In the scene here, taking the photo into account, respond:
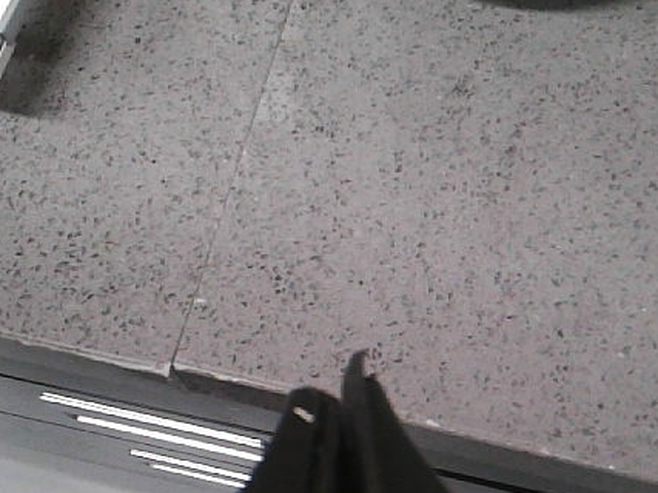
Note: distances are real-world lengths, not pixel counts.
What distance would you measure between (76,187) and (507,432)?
0.193 m

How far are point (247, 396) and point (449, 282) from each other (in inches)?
3.50

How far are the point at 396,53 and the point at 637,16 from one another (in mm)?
110

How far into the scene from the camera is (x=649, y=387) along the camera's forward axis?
274mm

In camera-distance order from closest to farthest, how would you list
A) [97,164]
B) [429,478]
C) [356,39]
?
[429,478]
[97,164]
[356,39]

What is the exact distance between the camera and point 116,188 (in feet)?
1.013

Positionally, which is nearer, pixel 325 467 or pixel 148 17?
pixel 325 467

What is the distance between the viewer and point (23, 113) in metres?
0.324

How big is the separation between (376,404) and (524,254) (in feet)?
0.666

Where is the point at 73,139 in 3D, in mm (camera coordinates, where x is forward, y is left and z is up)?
(319, 107, 45)

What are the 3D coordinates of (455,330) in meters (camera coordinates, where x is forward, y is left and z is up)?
(0.283, -0.047, -0.031)

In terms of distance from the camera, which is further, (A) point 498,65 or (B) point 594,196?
(A) point 498,65

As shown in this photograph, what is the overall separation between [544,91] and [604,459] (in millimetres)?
153

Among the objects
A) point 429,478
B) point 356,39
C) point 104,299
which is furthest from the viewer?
point 356,39

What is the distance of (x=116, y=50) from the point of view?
33.8 cm

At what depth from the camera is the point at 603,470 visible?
10.39 inches

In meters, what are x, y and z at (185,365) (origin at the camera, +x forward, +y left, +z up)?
(0.279, 0.053, -0.044)

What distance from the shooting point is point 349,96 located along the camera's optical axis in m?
0.327

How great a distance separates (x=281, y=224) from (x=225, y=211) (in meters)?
0.023

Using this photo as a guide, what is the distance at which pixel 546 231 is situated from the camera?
0.982ft

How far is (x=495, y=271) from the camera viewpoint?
29.3cm

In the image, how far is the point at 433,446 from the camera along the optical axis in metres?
0.284

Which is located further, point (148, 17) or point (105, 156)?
point (148, 17)
